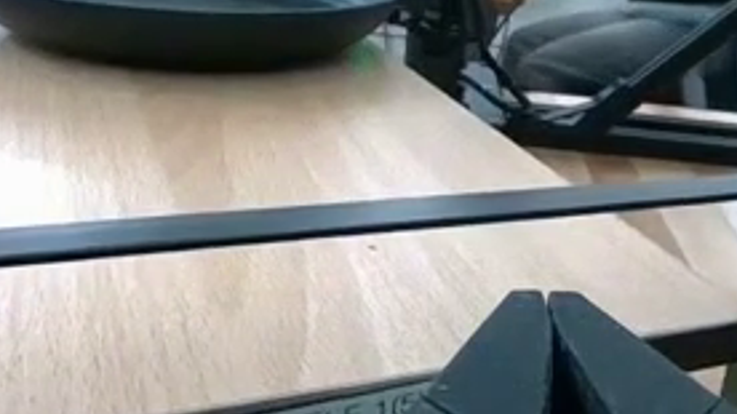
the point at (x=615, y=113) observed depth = 804mm
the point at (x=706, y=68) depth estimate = 883mm
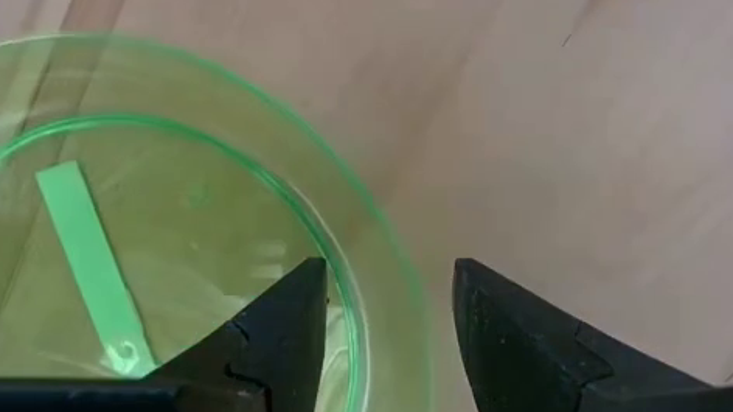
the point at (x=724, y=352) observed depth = 136mm
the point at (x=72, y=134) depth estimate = 134mm
